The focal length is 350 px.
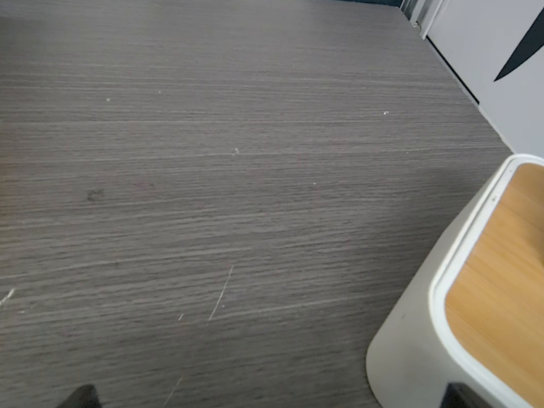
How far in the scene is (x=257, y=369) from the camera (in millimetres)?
150

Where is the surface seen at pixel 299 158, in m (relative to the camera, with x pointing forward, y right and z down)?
(0.235, 0.018, -0.028)

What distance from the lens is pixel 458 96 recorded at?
336 millimetres

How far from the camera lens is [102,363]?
142mm

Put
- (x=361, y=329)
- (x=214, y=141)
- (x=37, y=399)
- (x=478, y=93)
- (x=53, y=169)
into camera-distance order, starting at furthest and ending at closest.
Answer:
(x=478, y=93) > (x=214, y=141) > (x=53, y=169) > (x=361, y=329) > (x=37, y=399)

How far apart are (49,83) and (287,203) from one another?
18.0cm

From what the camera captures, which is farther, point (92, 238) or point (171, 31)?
point (171, 31)

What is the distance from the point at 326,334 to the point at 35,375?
11.9 centimetres

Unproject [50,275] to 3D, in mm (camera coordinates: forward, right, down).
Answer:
(160, -100, 30)

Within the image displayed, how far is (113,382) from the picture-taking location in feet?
0.45

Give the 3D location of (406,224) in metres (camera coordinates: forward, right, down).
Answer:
(0.215, 0.083, 0.012)

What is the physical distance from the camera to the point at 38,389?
0.13 m

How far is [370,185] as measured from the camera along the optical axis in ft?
0.76

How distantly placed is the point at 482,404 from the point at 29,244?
0.19m

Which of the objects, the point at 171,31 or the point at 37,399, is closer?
the point at 37,399

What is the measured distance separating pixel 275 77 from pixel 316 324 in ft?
0.65

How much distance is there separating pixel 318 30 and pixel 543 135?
0.744 feet

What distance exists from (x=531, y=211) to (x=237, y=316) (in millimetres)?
133

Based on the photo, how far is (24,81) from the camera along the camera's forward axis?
0.774 feet

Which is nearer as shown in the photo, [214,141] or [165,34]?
[214,141]

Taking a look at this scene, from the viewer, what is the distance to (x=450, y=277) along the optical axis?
0.11 m

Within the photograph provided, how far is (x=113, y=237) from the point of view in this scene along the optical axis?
0.18 metres

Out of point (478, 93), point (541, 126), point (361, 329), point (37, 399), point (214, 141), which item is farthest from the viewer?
point (478, 93)
